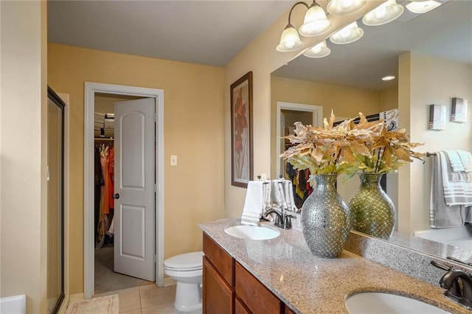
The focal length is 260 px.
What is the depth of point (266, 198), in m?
1.918
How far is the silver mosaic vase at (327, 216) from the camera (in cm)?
119.3
